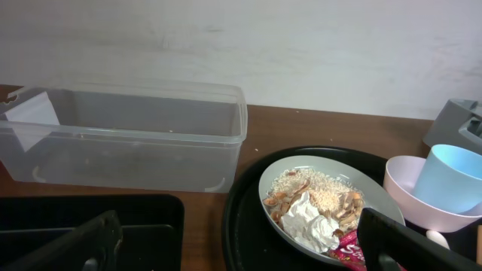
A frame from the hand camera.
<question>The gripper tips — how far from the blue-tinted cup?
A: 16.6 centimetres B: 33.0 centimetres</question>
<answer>B</answer>
